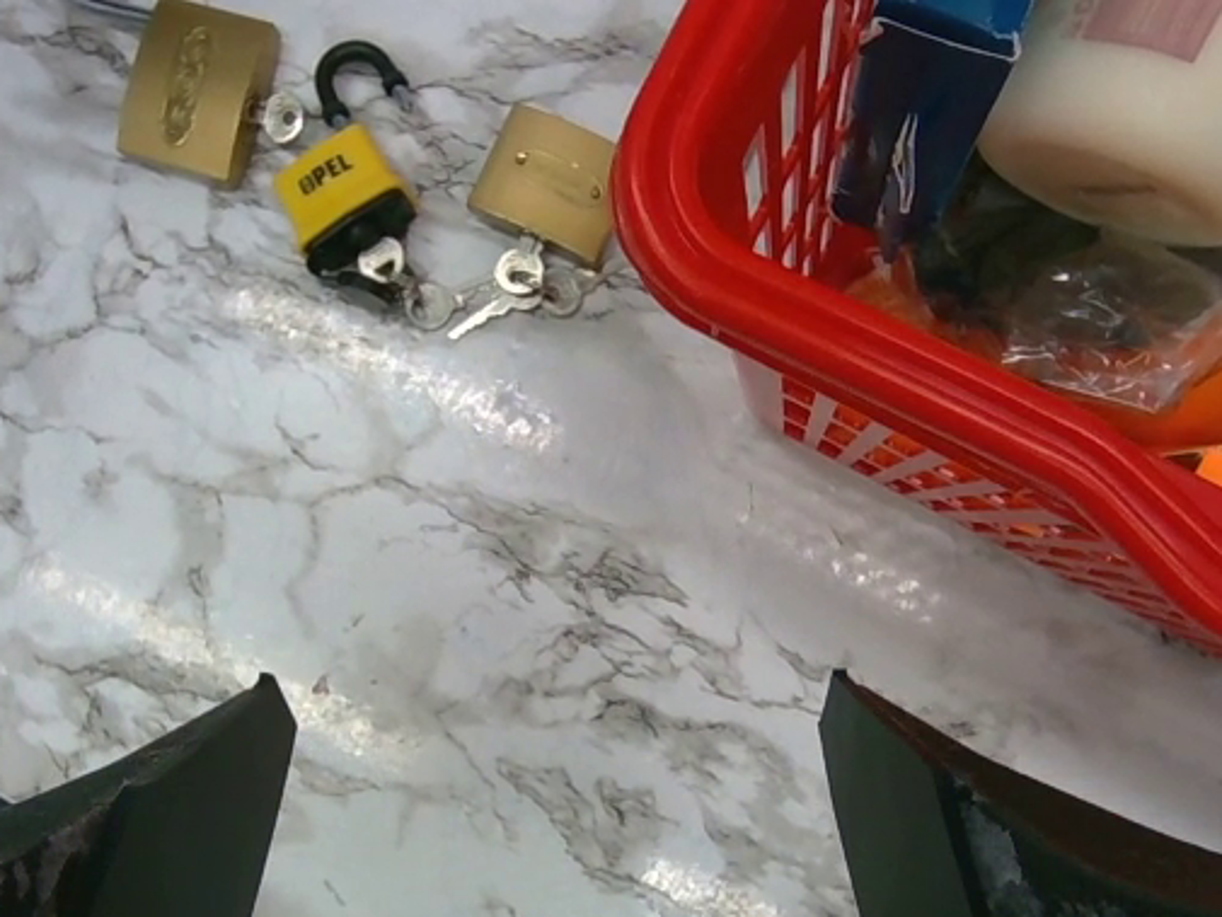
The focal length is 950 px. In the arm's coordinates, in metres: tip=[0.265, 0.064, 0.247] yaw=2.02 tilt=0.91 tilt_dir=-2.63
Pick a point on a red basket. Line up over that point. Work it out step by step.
Red basket: pixel (724, 163)
Spot straight below the gripper: (623, 654)
Offset right in the picture ≈ 0.029 m
Offset up in the picture ≈ 0.089 m
Picture right, in the arm's axes = (cos(yaw), sin(yaw)) = (cos(2.02), sin(2.02)) = (-0.434, 0.901)
Picture up, in the arm's axes = (-sin(yaw), cos(yaw)) = (-0.901, -0.434)
Move = offset right * picture right + offset up * picture up = 0.029 * (-0.434, 0.901) + 0.089 * (-0.901, -0.434) = (-0.093, -0.012) m
Goal = tip + move = (0.265, 0.064) + (-0.093, -0.012) = (0.172, 0.052) m
Distance to move = sqrt((-0.093)^2 + (-0.012)^2) = 0.094 m
Lined up to begin with (within 0.02 m)? 0.094 >= 0.02, so no
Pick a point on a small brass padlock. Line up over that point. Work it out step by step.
Small brass padlock: pixel (543, 187)
Spot straight below the gripper: (623, 654)
Offset right in the picture ≈ -0.028 m
Offset up in the picture ≈ 0.183 m
Picture right, in the arm's axes = (cos(yaw), sin(yaw)) = (cos(2.02), sin(2.02)) = (-0.434, 0.901)
Picture up, in the arm's axes = (-sin(yaw), cos(yaw)) = (-0.901, -0.434)
Move = offset right * picture right + offset up * picture up = -0.028 * (-0.434, 0.901) + 0.183 * (-0.901, -0.434) = (-0.153, -0.105) m
Goal = tip + move = (0.265, 0.064) + (-0.153, -0.105) = (0.112, -0.041) m
Distance to move = sqrt((-0.153)^2 + (-0.105)^2) = 0.186 m
Lined up to begin with (within 0.02 m)? 0.186 >= 0.02, so no
